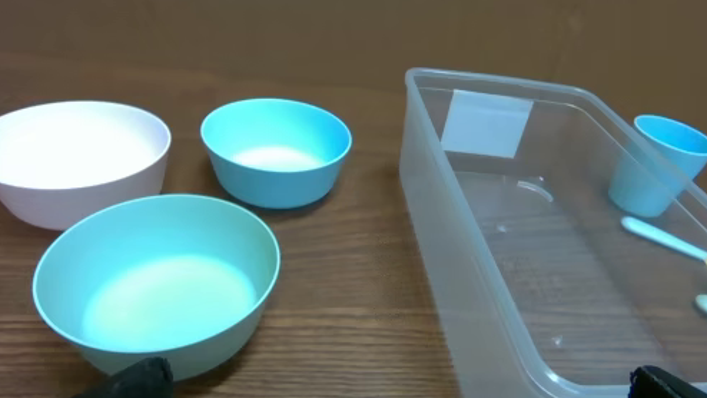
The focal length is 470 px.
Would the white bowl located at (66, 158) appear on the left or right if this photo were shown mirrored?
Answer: right
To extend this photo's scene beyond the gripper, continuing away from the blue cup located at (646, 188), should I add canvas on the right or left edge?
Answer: left
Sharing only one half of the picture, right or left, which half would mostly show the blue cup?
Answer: right
